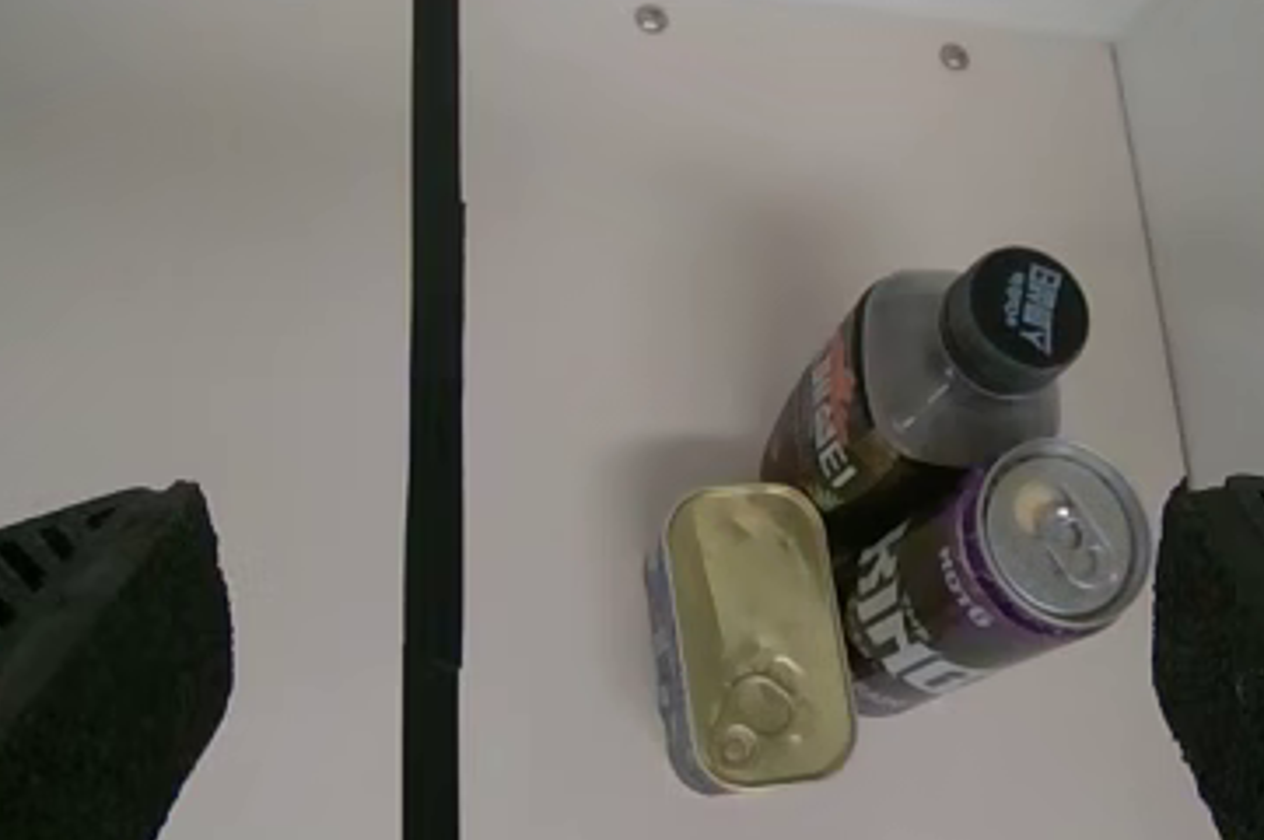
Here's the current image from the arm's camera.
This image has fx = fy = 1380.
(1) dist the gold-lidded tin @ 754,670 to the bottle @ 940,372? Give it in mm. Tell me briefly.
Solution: That's roughly 119 mm.
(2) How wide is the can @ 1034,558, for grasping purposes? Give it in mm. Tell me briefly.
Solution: Looks like 52 mm.
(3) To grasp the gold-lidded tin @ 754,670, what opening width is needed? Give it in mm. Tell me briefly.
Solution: 61 mm, roughly.
